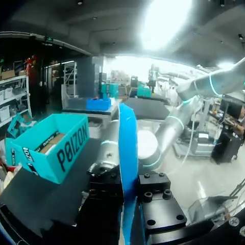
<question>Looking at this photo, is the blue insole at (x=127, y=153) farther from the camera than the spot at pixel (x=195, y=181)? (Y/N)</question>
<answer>N.</answer>
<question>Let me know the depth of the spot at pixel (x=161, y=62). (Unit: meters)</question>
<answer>4.706 m.</answer>
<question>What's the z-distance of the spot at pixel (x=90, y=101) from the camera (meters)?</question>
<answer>1.423 m.</answer>
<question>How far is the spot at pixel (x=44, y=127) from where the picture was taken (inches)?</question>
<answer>22.1 in.</answer>
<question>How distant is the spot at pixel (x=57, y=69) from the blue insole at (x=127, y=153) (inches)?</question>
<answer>200.5 in.</answer>
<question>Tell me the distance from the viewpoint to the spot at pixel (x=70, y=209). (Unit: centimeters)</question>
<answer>24.6 cm.</answer>
